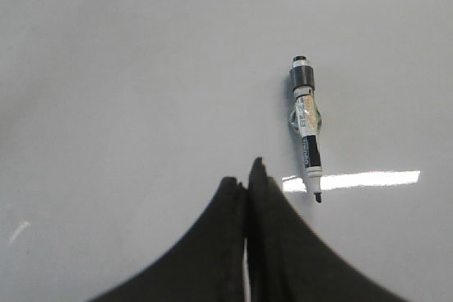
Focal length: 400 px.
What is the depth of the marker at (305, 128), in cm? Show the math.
True span: about 12.9 cm
Endpoints: (303, 56), (307, 191)
Span in pixels = sqrt((307 - 303)^2 + (191 - 56)^2) = 135 px
Depth = focal length * true span / span in pixels = 400 * 12.9 / 135 = 38.2 cm
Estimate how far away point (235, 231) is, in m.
0.091
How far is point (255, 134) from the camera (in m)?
0.395
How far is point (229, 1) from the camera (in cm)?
43.0
